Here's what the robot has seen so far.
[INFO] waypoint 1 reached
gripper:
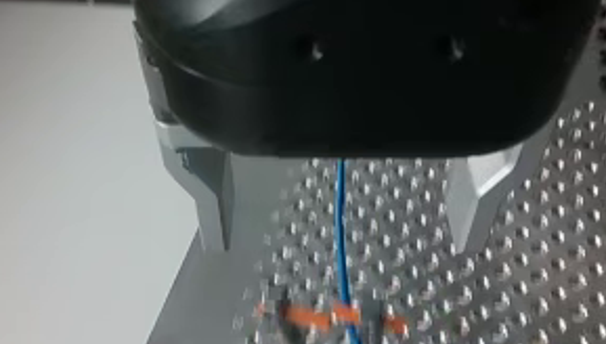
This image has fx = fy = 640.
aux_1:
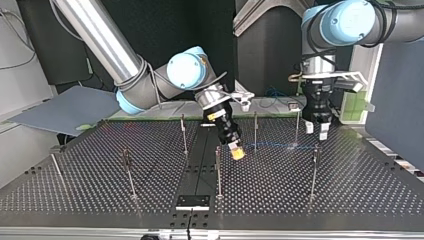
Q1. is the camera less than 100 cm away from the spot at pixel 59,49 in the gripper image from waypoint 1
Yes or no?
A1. no

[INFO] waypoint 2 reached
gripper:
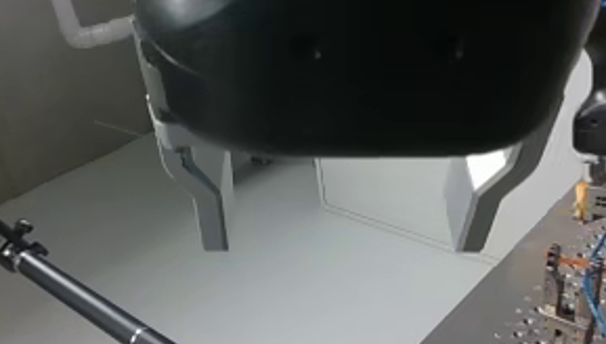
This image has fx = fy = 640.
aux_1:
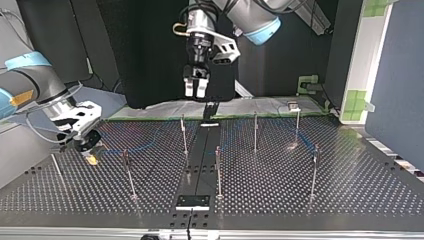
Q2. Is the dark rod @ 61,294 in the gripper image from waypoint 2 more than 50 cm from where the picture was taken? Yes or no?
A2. yes

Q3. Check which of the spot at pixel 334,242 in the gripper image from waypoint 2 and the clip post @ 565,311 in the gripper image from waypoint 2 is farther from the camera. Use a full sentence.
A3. Of the pair the spot at pixel 334,242 in the gripper image from waypoint 2 and the clip post @ 565,311 in the gripper image from waypoint 2, the one farther out is the spot at pixel 334,242 in the gripper image from waypoint 2.

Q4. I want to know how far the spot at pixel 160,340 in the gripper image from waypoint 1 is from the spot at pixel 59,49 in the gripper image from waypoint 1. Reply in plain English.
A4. Straight-line distance, the spot at pixel 160,340 in the gripper image from waypoint 1 to the spot at pixel 59,49 in the gripper image from waypoint 1: 138.9 cm.

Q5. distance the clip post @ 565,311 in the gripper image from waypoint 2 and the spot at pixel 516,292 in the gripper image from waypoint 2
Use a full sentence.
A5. The clip post @ 565,311 in the gripper image from waypoint 2 and the spot at pixel 516,292 in the gripper image from waypoint 2 are 21.2 cm apart.

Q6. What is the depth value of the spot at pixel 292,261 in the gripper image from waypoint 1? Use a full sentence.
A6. The distance from the camera to the spot at pixel 292,261 in the gripper image from waypoint 1 is 39.1 cm.

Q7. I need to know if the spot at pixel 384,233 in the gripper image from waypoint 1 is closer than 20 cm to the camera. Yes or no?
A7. no

